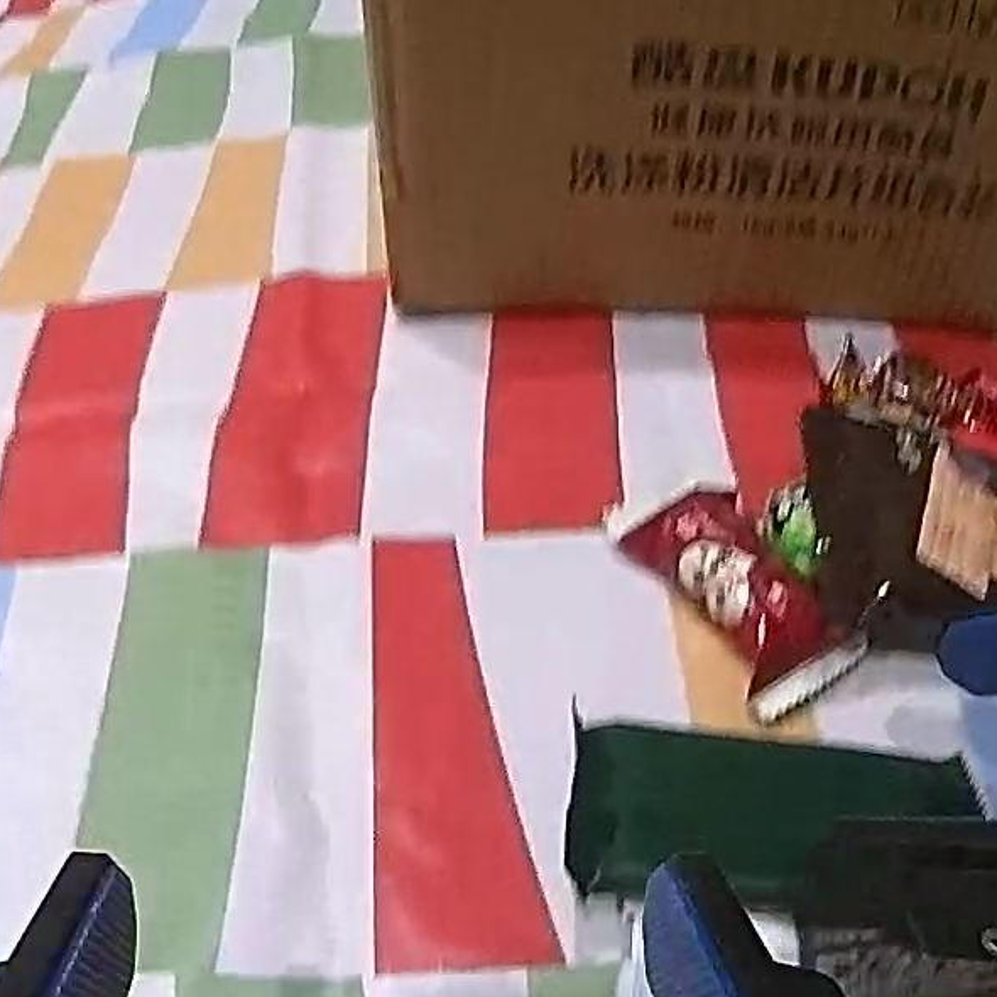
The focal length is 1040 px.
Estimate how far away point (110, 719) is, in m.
0.235
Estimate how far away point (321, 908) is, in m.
0.205
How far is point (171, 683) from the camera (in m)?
0.240
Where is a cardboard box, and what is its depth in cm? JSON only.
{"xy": [789, 49], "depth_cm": 22.7}
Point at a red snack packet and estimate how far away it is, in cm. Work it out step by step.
Position in the image: (697, 546)
Edge pixels: (664, 504), (817, 694)
Size in pixels = √((817 - 664)² + (694 - 504)²) = 244 px
True size ≈ 5.7 cm
Distance = focal length · true size / size in pixels = 1040 · 5.7 / 244 = 24.3 cm
